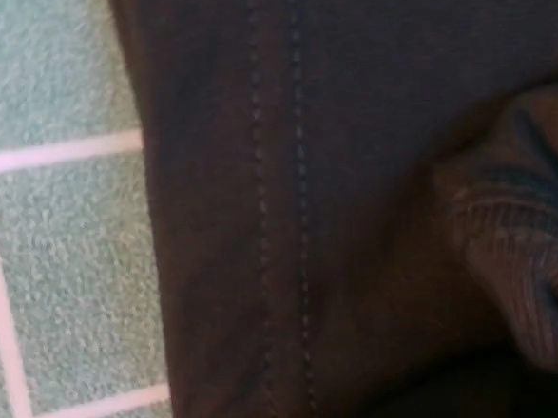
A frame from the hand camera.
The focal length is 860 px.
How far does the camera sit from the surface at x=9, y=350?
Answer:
approx. 12.7 centimetres
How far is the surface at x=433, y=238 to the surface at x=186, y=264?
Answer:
approx. 3.9 centimetres
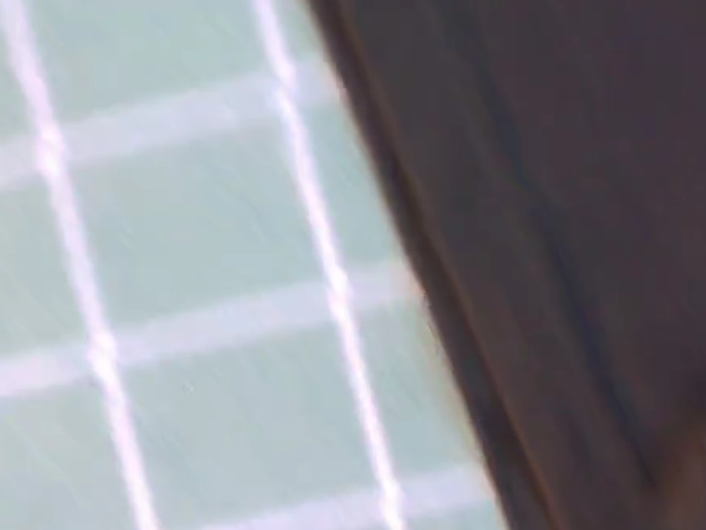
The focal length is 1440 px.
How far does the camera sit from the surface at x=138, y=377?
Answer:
approx. 28.3 centimetres
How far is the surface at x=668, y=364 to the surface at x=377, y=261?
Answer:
approx. 5.8 centimetres
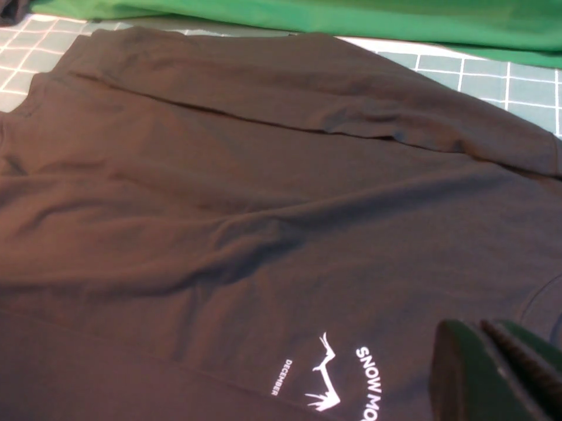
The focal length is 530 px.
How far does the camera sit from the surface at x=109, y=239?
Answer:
approx. 48.3 centimetres
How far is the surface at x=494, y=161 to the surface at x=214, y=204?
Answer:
approx. 26.3 centimetres
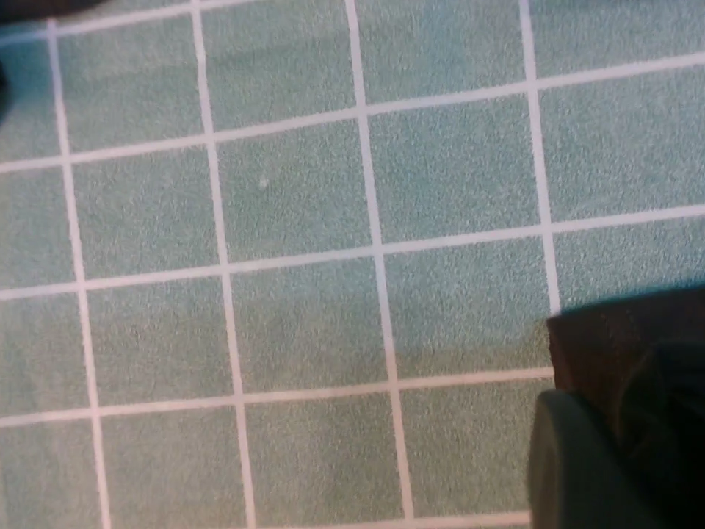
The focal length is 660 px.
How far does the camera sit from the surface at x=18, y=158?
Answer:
approx. 21.7 centimetres
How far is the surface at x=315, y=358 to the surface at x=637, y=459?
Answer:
approx. 10.4 centimetres
